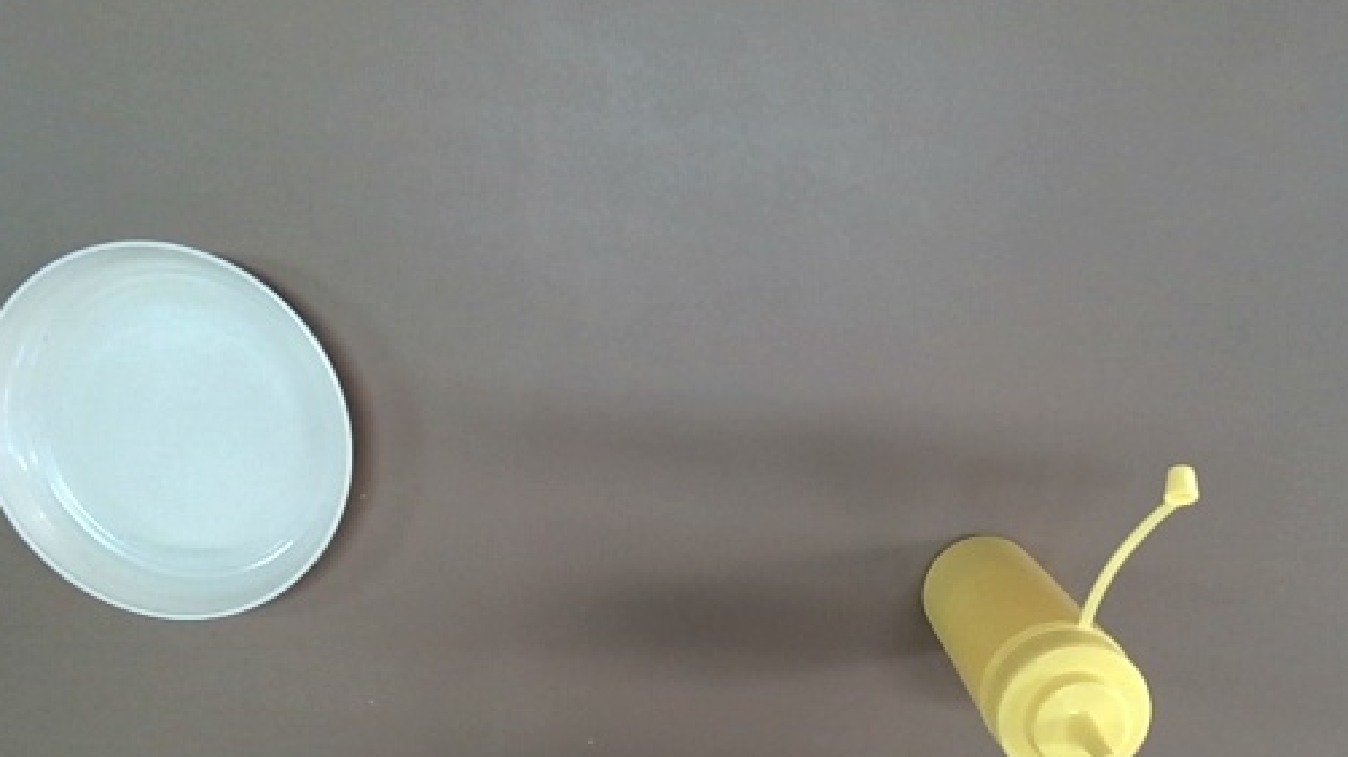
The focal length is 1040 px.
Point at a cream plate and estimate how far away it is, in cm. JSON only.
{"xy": [162, 417], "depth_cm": 54.4}
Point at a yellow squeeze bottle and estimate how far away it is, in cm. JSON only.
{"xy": [1056, 691], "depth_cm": 32.3}
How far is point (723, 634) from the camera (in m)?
0.570
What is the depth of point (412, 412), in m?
0.546
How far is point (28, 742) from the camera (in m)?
0.596
